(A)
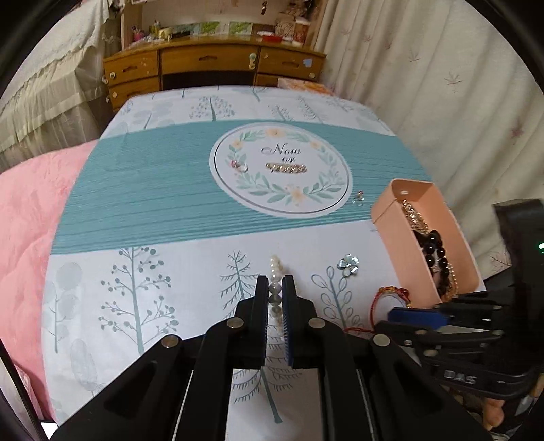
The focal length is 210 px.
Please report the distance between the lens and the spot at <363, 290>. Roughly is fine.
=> 19 cm
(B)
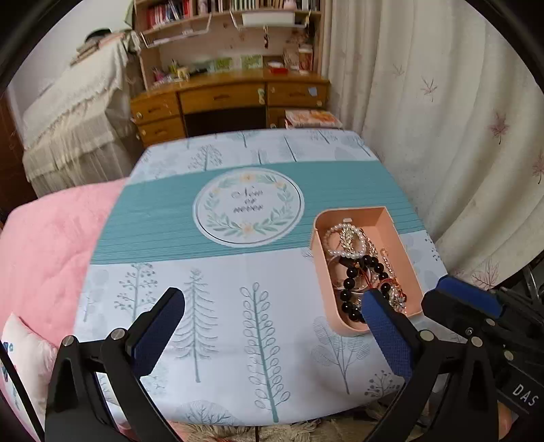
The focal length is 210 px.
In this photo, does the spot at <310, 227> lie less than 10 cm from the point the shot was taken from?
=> no
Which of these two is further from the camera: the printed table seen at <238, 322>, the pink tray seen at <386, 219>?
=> the pink tray
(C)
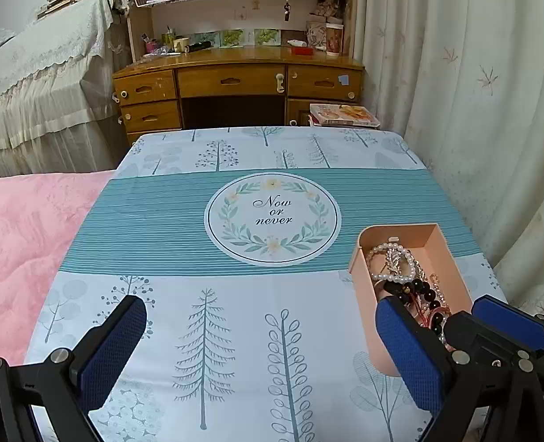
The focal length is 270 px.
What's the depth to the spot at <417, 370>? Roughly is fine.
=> 7 cm
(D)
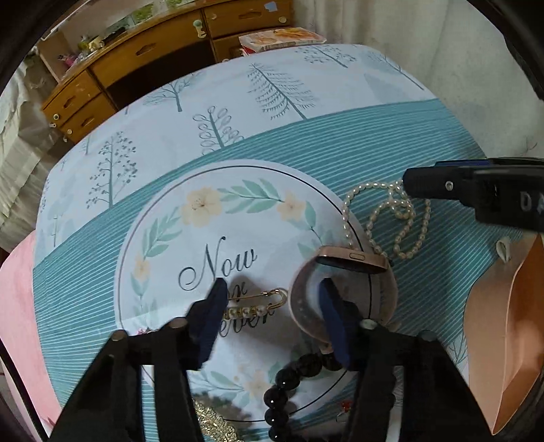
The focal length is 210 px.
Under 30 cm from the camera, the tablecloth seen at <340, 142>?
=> yes
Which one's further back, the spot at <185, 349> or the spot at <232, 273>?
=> the spot at <232, 273>
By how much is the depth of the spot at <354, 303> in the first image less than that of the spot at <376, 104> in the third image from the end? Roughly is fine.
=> 38 cm
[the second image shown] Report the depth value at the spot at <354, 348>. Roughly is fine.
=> 22 cm
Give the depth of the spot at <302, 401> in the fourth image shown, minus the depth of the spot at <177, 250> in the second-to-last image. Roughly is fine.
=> -26 cm
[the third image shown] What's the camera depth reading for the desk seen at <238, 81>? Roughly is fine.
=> 109 cm
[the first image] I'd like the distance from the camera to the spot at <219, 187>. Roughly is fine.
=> 24 cm
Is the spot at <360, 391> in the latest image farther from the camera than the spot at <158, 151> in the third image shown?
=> no
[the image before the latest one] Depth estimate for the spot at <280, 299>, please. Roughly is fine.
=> 30 cm
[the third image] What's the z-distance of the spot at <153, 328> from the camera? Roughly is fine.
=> 27 cm
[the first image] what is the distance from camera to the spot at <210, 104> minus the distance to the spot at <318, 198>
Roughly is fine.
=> 10 cm
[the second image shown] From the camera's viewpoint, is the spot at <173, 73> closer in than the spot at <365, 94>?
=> no
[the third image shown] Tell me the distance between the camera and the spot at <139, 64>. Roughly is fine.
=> 112 cm
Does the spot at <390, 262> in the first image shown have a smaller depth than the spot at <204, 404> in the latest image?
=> no
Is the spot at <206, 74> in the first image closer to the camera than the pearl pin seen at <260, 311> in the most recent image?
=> no
